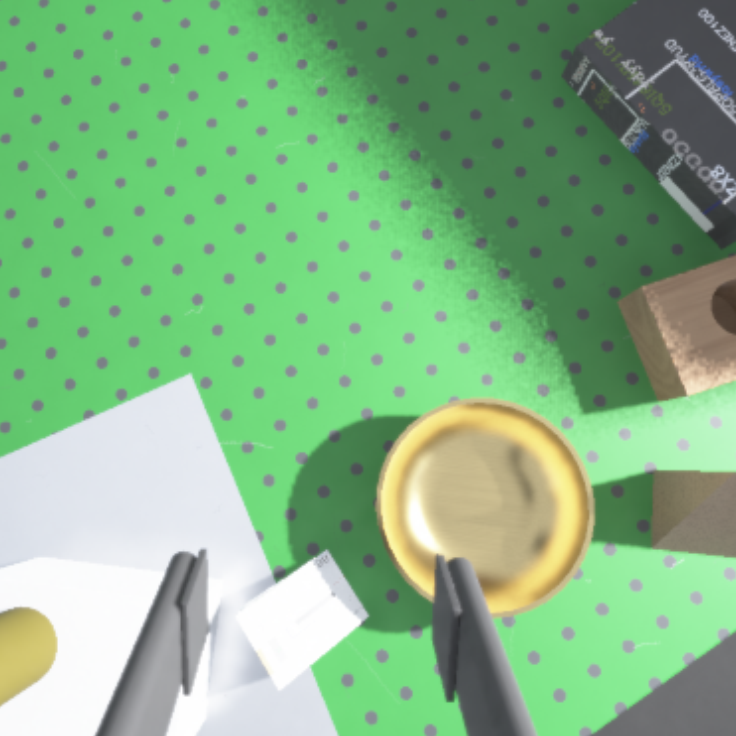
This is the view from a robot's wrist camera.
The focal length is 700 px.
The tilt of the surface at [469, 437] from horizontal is 34 degrees.
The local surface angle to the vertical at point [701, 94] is 90 degrees.
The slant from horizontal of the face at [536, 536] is 34 degrees.
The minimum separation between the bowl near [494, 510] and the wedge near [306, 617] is 0.040 m.
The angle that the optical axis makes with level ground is 82 degrees.
